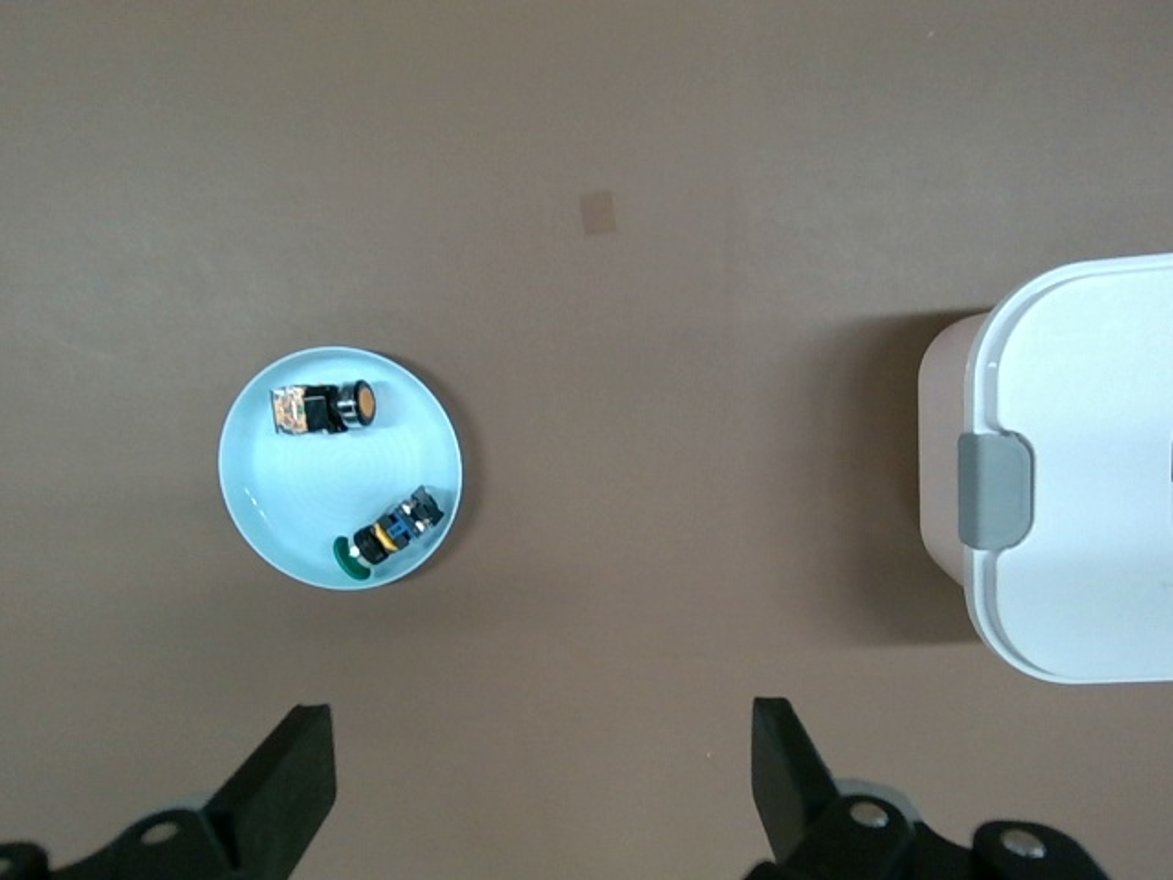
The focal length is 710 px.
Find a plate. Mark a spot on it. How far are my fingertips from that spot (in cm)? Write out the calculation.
Where the fingertips would meet: pixel (547, 716), depth ≈ 16.4 cm
Plate: pixel (275, 495), depth ≈ 55.1 cm
Ahead = object depth - fingertip depth = 55.1 - 16.4 = 38.7 cm
Right of the fingertips ≈ -23.6 cm
Down from the fingertips ≈ -2.5 cm
Distance = sqrt(ahead^2 + right^2 + down^2) = sqrt(38.7^2 + (-23.6)^2 + (-2.5)^2) = 45.4 cm
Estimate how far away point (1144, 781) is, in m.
0.56
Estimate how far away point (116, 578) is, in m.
0.56
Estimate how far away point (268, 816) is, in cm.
12.0
